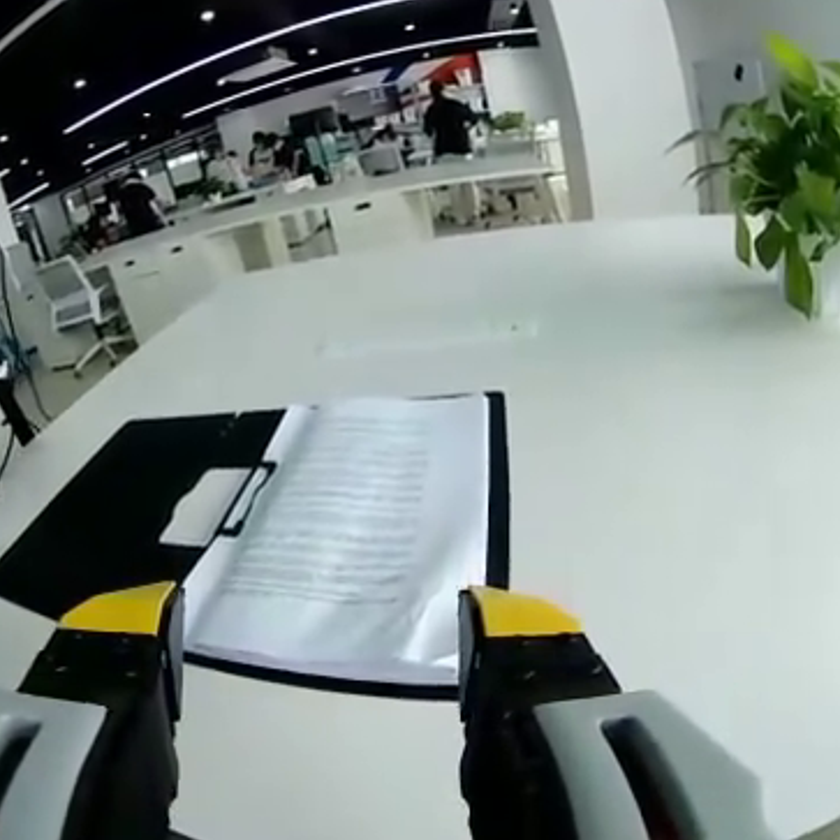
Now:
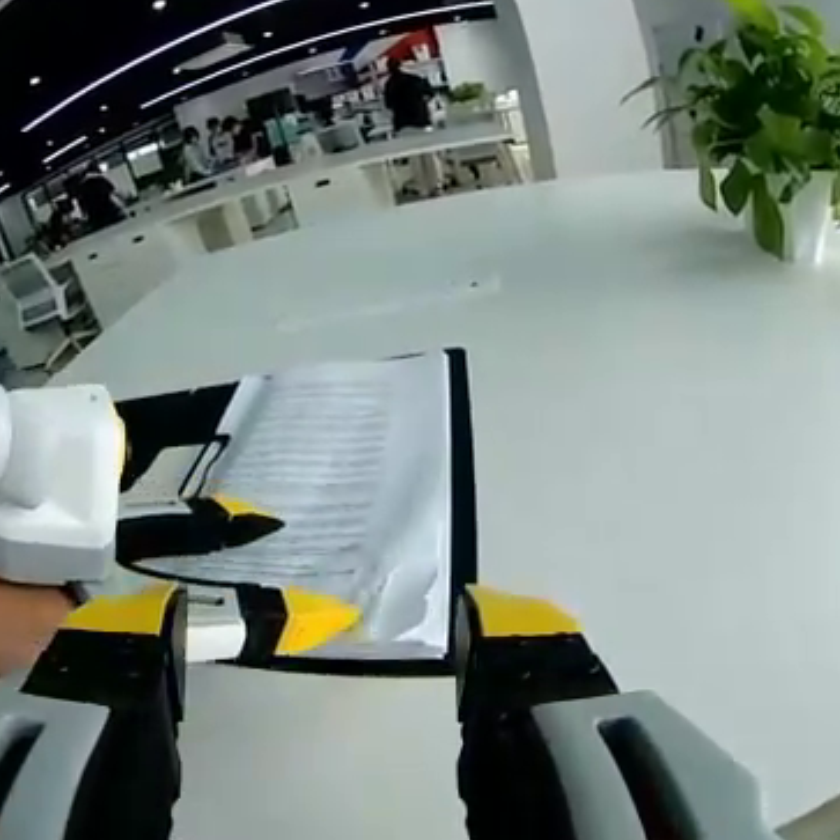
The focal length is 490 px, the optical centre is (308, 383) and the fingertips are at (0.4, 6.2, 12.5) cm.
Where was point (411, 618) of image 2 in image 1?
[448, 646]
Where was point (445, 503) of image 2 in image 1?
[481, 539]
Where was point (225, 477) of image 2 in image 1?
[272, 504]
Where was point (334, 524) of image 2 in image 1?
[378, 555]
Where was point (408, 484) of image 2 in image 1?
[447, 520]
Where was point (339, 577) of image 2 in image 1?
[381, 605]
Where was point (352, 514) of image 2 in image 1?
[395, 547]
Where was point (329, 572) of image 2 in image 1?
[373, 600]
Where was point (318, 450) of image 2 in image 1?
[363, 483]
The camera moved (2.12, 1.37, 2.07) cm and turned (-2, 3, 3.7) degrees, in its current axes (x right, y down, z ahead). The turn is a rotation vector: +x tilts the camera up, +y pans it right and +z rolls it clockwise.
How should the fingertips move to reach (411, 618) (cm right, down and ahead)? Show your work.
In image 1: (448, 646)
Lens distortion: too large to triangulate
Estimated depth ≈ 22.5 cm
Right of the camera ≈ 5.2 cm
Down from the camera ≈ 12.0 cm
From the fingertips = (right, down, depth) - fingertips = (5.2, 12.0, 22.5) - (0.4, 6.2, 12.5) = (4.8, 5.8, 10.0) cm
Between the fingers? no
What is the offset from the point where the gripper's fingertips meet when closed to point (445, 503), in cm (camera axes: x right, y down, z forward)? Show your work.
In image 1: (481, 539)
Lens distortion: too large to triangulate
Estimated depth ≈ 28.6 cm
Right of the camera ≈ 8.4 cm
Down from the camera ≈ 7.4 cm
From the fingertips = (right, down, depth) - fingertips = (8.4, 7.4, 28.6) - (0.4, 6.2, 12.5) = (8.0, 1.2, 16.1) cm
Between the fingers? no
